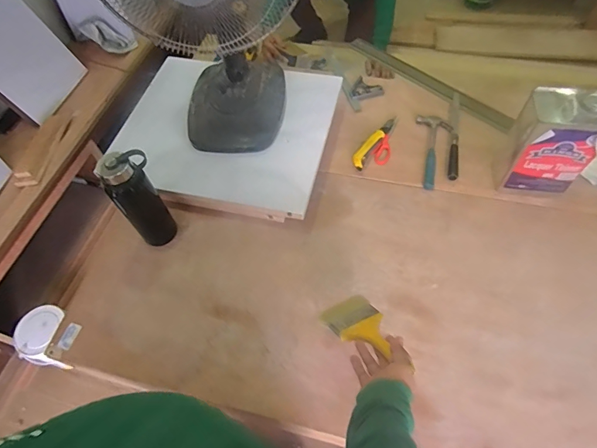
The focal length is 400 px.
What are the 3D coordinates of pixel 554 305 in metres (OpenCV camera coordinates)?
(0.540, 0.172, 0.836)

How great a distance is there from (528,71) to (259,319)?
56.19 inches

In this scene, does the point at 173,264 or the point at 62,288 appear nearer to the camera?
the point at 173,264

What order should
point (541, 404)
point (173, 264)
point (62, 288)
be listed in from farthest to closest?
point (62, 288)
point (173, 264)
point (541, 404)

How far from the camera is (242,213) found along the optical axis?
3.147ft

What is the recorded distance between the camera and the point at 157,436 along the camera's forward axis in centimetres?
30.0

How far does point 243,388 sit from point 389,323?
32.0cm

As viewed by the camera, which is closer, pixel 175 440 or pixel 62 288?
pixel 175 440

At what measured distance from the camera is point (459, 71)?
1.498 metres

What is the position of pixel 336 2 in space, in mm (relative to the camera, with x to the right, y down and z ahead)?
(201, -1170, 2094)

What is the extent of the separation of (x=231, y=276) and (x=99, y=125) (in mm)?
936

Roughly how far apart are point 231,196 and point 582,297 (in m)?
0.800

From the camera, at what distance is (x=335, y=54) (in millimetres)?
1608

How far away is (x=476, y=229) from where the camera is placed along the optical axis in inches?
36.42

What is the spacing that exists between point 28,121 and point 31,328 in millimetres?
750

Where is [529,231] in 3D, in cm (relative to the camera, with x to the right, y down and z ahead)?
(53.5, 1.8, 91.6)

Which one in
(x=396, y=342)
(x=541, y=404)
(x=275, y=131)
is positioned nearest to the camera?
(x=396, y=342)

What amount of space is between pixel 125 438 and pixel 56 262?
142.7 centimetres

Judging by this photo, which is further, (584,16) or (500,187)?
(584,16)

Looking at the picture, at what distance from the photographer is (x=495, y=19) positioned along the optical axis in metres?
2.144

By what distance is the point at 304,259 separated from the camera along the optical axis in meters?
0.906

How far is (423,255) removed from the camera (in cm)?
89.7

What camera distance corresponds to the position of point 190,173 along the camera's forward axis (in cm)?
95.0
